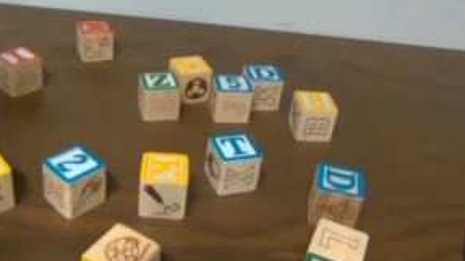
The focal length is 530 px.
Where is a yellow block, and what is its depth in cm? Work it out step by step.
Position in the image: (164, 167)
Edge pixels: (141, 168), (188, 168)
Apparent span = 188 - 141 = 47 px
Real span ~ 3.0 cm
Distance = focal length * real span / apparent span = 530 * 3.0 / 47 = 33.8 cm
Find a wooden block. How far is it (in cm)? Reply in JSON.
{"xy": [122, 258], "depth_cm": 27.0}
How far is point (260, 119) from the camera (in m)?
0.453
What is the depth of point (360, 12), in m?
0.609
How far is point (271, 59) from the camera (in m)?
0.557
